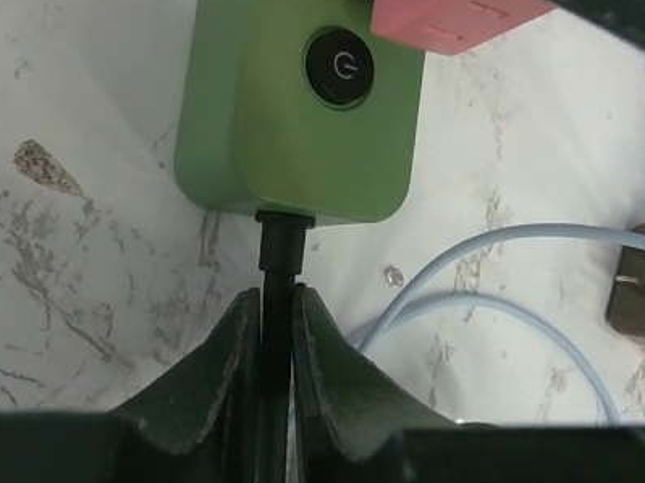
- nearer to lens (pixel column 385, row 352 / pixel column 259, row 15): pixel column 259, row 15
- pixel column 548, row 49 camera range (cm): 21
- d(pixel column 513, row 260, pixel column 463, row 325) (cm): 3
